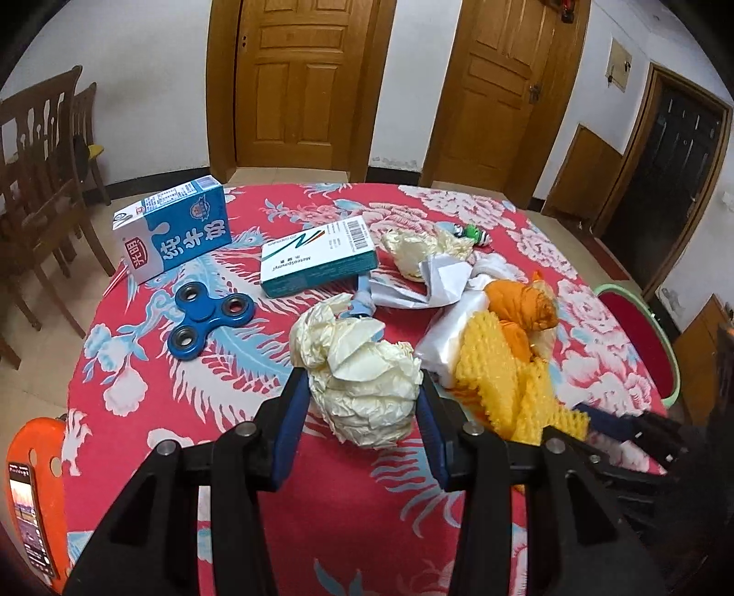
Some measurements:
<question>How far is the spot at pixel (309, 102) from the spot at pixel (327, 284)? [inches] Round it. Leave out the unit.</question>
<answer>69</answer>
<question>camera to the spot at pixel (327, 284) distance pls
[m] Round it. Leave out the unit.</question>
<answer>0.23</answer>
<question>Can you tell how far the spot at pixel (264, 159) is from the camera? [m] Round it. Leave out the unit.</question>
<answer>1.68</answer>
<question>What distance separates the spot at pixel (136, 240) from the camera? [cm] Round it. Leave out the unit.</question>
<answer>18</answer>
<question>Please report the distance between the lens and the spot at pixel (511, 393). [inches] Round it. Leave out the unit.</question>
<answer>5</answer>
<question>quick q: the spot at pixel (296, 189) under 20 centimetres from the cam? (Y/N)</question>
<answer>N</answer>
